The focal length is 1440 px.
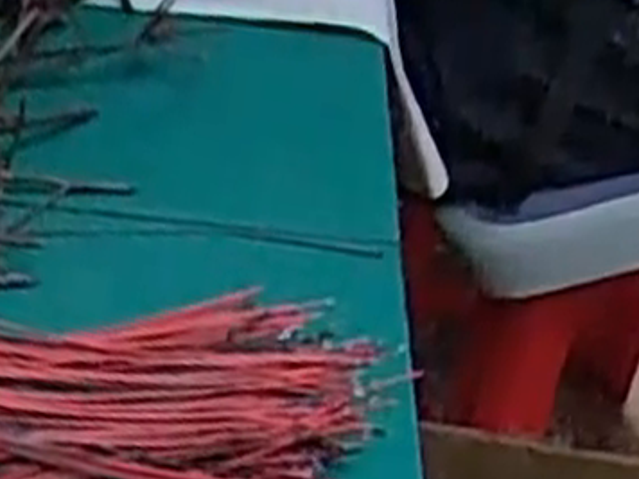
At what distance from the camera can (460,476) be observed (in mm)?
1162

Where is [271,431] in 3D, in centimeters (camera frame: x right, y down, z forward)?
(-1.8, 7.2, 53.7)

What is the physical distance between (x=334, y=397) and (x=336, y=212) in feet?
1.12

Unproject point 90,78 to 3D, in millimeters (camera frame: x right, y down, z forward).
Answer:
(-118, -83, 736)

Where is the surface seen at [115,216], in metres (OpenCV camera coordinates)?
(-0.095, -0.011, 0.668)

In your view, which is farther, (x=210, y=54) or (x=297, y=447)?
(x=210, y=54)

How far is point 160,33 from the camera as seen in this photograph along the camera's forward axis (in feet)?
2.53

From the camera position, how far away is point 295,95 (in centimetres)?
83.3

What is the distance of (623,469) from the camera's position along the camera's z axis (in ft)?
3.92

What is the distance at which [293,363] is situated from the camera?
553 millimetres

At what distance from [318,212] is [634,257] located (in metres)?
0.46

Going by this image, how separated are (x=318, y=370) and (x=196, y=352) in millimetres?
48

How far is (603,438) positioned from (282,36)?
1108mm

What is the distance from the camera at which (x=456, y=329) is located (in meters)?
1.33

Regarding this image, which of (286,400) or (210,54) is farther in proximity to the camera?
(210,54)

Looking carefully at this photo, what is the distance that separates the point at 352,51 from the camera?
0.83m

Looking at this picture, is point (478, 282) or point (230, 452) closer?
point (230, 452)

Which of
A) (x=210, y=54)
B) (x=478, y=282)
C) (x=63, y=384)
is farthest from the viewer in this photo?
(x=478, y=282)

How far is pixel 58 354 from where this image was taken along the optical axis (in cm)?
52.6

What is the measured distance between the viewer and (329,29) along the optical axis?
32.79 inches

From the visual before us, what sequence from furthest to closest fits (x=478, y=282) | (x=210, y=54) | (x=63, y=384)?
(x=478, y=282), (x=210, y=54), (x=63, y=384)

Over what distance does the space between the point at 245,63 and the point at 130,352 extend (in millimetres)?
306

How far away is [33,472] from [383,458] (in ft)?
0.44
